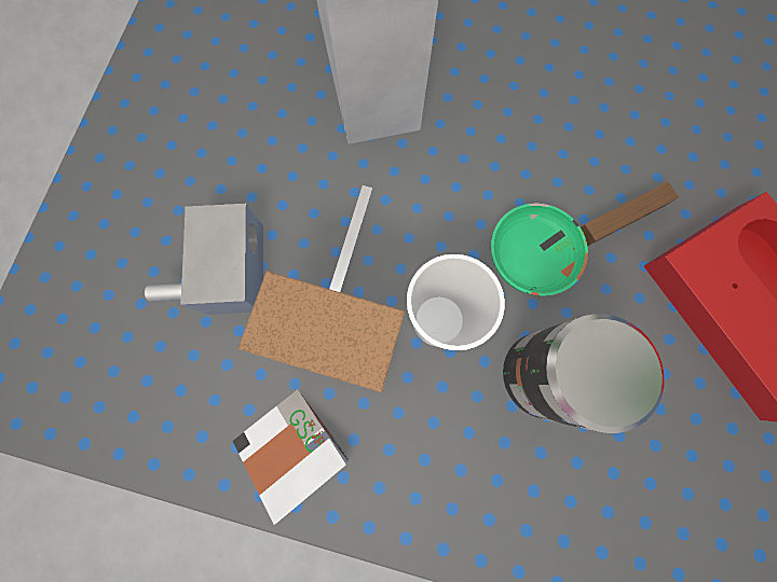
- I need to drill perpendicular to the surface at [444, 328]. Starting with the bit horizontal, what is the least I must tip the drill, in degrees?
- approx. 90 degrees
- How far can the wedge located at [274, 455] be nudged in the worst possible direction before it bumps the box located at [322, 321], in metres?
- approx. 0.021 m
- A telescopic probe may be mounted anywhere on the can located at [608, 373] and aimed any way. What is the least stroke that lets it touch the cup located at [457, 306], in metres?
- approx. 0.032 m
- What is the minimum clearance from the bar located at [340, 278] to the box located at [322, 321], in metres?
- approx. 0.006 m
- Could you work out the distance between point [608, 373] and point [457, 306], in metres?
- approx. 0.143 m
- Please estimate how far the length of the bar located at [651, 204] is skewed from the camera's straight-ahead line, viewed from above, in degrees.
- approx. 61 degrees
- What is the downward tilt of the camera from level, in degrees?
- approx. 78 degrees
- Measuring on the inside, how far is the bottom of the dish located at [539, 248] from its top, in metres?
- approx. 0.015 m
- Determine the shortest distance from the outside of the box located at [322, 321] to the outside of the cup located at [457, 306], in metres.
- approx. 0.005 m
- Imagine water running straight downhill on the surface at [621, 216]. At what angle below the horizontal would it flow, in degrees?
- approx. 0 degrees
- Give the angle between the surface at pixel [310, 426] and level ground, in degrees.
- approx. 21 degrees
